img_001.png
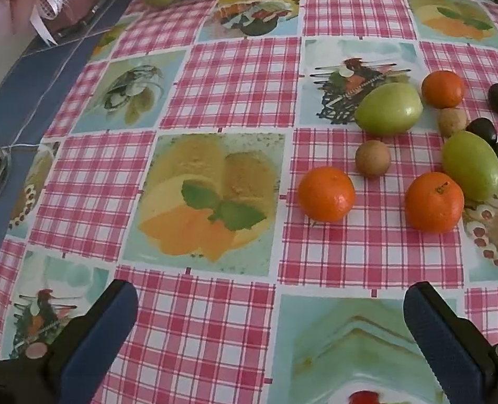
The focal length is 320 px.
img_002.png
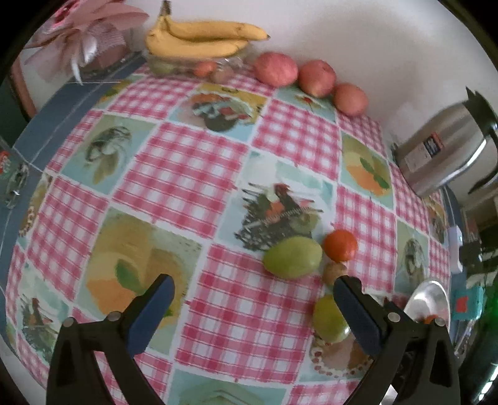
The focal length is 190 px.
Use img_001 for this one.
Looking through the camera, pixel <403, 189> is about 207 millimetres away.
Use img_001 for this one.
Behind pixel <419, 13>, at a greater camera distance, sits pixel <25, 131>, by 60 millimetres.
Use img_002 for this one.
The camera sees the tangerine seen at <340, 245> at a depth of 173 millimetres.
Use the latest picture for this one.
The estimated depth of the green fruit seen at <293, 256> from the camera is 153 millimetres.
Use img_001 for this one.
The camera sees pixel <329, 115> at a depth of 249 millimetres.
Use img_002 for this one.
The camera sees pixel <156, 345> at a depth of 131 millimetres.
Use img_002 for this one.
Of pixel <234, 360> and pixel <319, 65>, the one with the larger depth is pixel <319, 65>.
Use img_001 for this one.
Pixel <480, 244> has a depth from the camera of 176 millimetres.
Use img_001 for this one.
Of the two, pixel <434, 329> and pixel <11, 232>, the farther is pixel <11, 232>.
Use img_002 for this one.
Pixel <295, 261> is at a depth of 152 millimetres.
